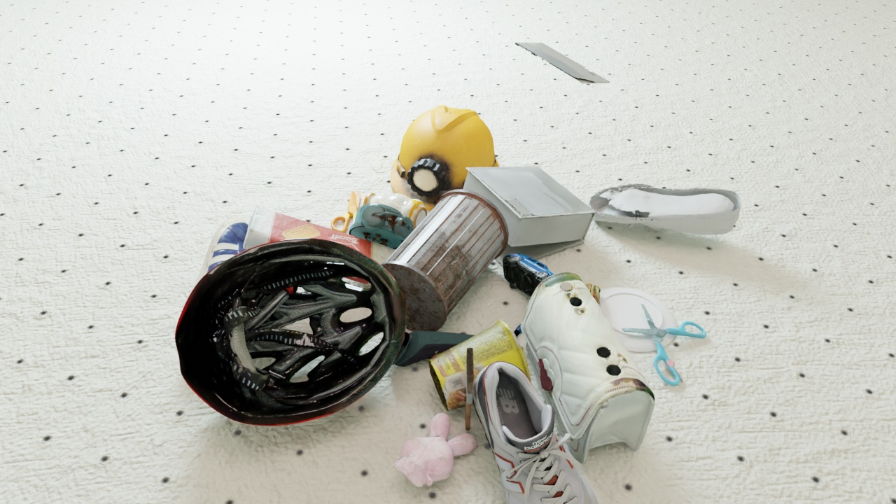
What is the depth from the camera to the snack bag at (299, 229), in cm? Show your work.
Opposite edges: (246, 231), (392, 249)
Actual size parallel to the image plane: about 22.0 cm
Apparent size = sqrt((392 - 246)^2 + (249 - 231)^2) = 147 px
Focal length: about 640 px
Distance = focal length * actual size / apparent size = 640 * 22.0 / 147 = 95.8 cm
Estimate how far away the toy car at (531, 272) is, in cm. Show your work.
Opposite edges: (504, 256), (535, 289)
Actual size parallel to the image plane: about 6.8 cm
Apparent size = sqrt((535 - 504)^2 + (289 - 256)^2) = 45 px
Distance = focal length * actual size / apparent size = 640 * 6.8 / 45 = 96.7 cm
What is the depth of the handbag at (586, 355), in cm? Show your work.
Opposite edges: (540, 282), (634, 449)
Actual size parallel to the image plane: about 23.6 cm
Apparent size = sqrt((634 - 540)^2 + (449 - 282)^2) = 192 px
Distance = focal length * actual size / apparent size = 640 * 23.6 / 192 = 78.7 cm
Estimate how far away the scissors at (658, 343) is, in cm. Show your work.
Opposite edges: (641, 304), (702, 338)
Actual size parallel to the image plane: about 9.7 cm
Apparent size = sqrt((702 - 641)^2 + (338 - 304)^2) = 70 px
Distance = focal length * actual size / apparent size = 640 * 9.7 / 70 = 88.7 cm
